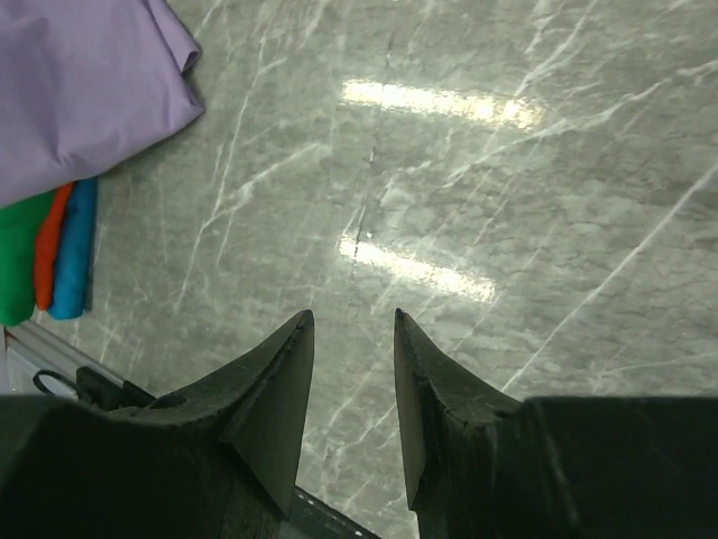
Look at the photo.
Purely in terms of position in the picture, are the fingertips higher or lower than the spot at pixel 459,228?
In the picture, the fingertips appear lower than the spot at pixel 459,228.
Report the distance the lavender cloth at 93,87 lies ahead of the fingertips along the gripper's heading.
Around 293 millimeters forward.
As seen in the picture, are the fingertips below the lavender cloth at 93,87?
Yes.
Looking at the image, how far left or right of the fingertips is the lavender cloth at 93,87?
Looks like 244 millimeters to the left.
